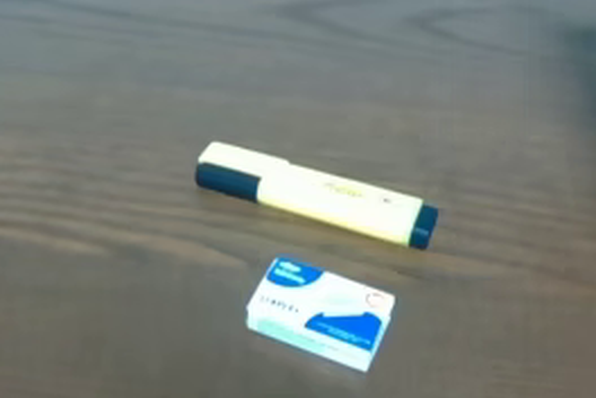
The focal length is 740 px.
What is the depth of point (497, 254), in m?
0.339
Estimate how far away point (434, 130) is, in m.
0.410
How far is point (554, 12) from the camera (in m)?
0.525
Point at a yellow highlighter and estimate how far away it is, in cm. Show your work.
Location: (389, 215)
Edges: (197, 160), (432, 227)
Size in the image = √((432 − 197)² + (227 − 160)²) = 244 px
True size ≈ 11.6 cm
Distance = focal length × true size / size in the image = 740 × 11.6 / 244 = 35.2 cm
